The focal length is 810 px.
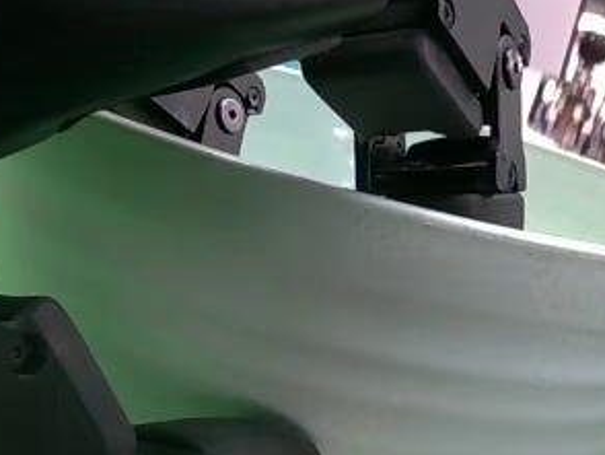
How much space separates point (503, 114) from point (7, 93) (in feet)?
0.27

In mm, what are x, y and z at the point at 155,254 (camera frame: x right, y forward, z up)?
(-18, 104, -3)

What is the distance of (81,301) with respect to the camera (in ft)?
0.37

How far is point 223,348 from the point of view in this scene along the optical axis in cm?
10.6

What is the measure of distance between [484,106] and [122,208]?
0.180 feet

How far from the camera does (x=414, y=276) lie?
97 millimetres

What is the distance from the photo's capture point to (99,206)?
10.4 centimetres

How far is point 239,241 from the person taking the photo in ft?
0.32

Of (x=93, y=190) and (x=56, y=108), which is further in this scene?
(x=93, y=190)

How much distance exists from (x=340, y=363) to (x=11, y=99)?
6.0 cm

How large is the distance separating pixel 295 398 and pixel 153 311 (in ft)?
0.07

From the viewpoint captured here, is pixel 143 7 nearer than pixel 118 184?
Yes

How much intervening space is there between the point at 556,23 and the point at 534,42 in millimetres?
60

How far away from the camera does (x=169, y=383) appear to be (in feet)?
0.36

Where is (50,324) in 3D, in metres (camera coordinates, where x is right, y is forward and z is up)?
(-0.022, 0.076, -0.009)

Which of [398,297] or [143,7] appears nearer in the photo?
[143,7]

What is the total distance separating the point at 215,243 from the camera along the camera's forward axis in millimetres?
100

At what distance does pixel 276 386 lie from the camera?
106 mm

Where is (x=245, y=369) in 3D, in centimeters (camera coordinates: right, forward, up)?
(-0.7, 10.6, -1.8)

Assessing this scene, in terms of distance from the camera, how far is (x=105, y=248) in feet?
0.35

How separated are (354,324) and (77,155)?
40 millimetres
